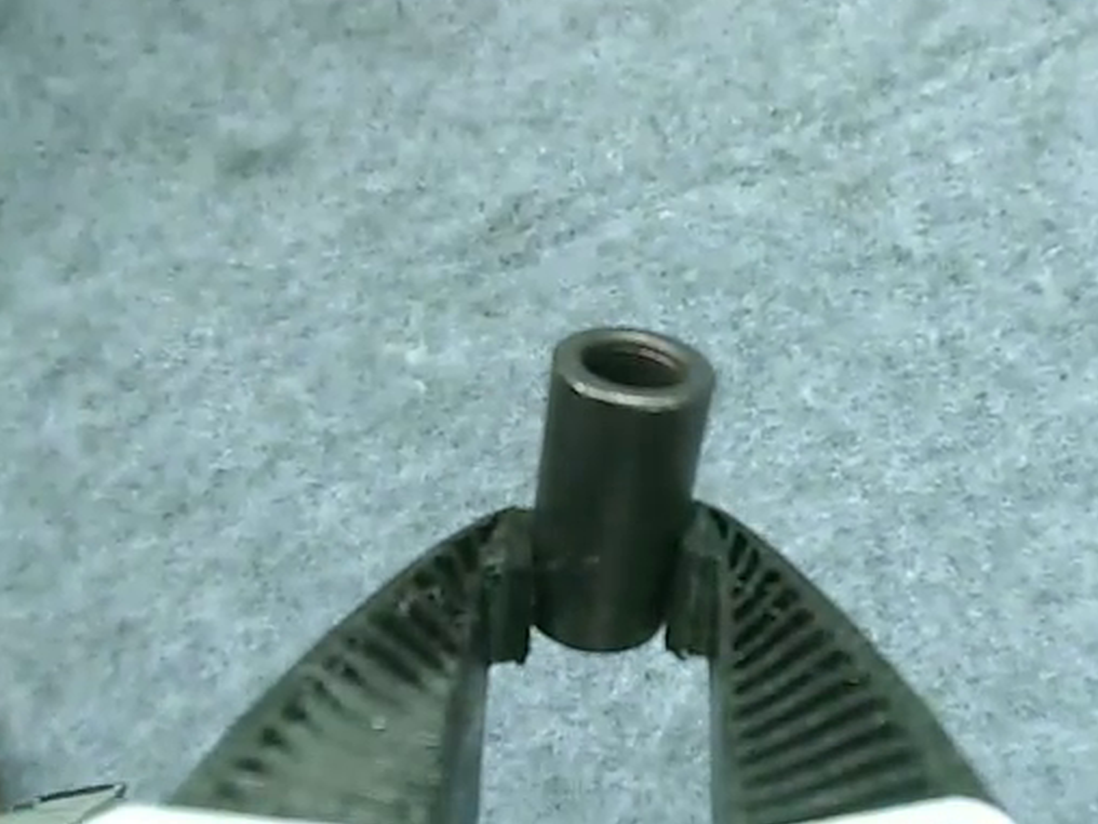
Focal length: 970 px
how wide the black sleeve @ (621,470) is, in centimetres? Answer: 1.8
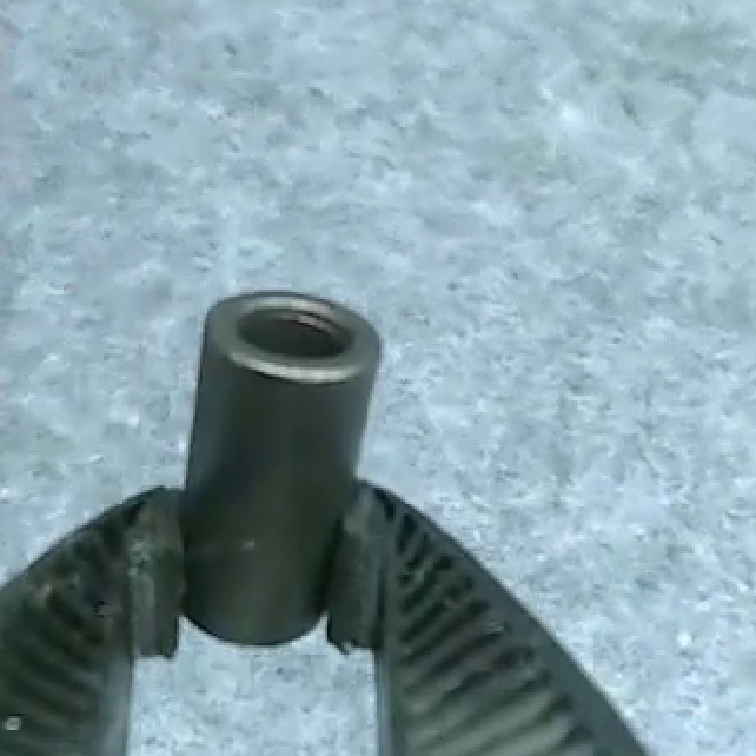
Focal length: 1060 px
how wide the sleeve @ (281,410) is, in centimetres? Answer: 1.8
